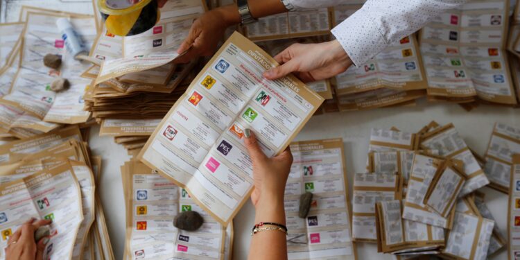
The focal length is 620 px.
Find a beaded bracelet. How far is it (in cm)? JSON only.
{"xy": [268, 229], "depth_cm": 104.0}
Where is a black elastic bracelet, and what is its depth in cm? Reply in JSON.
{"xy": [270, 224], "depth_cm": 104.3}
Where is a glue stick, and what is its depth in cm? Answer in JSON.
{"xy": [71, 38], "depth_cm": 137.7}
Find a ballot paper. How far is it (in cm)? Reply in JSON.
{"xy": [223, 124], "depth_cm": 113.1}
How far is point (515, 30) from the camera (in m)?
1.38
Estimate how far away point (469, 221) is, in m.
1.25
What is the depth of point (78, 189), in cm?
127.5
